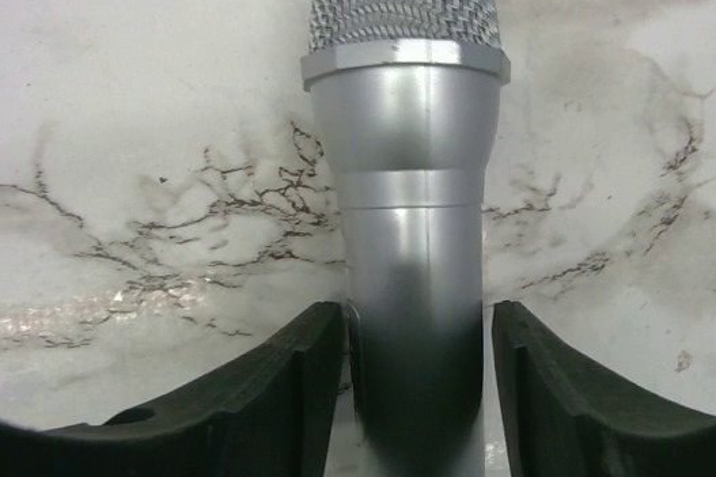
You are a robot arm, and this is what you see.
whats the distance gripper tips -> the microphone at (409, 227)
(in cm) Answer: 3.7 centimeters
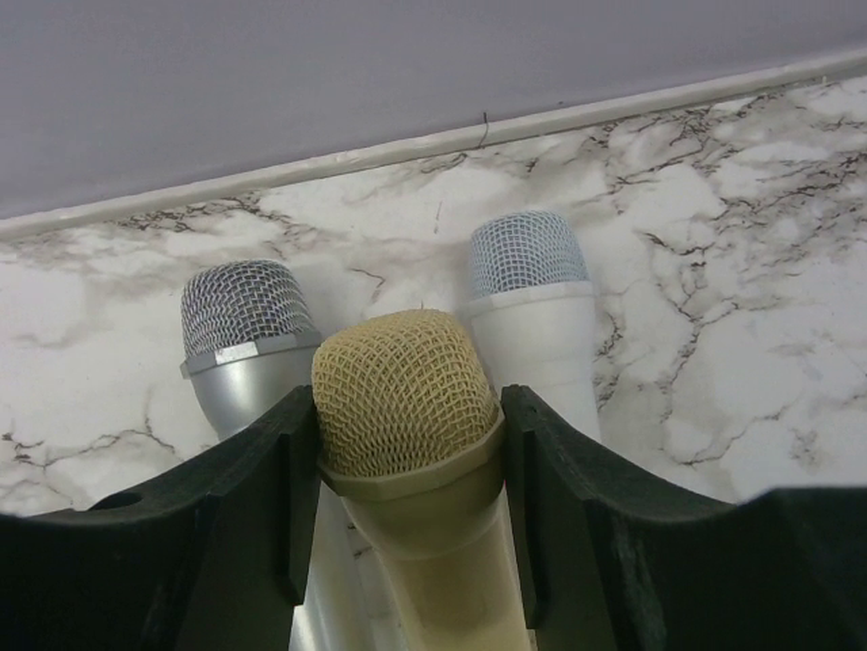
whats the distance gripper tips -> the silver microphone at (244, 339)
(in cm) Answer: 6.2 centimeters
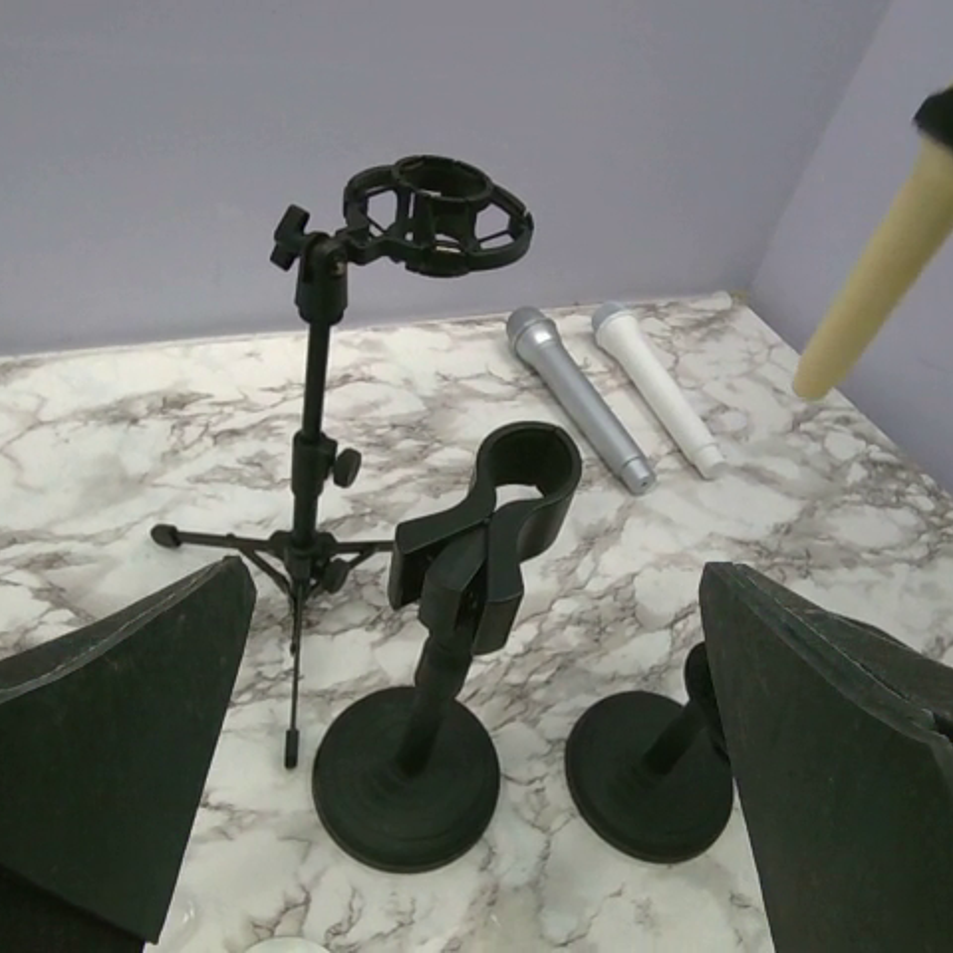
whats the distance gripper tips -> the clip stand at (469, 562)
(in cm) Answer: 13.8 centimeters
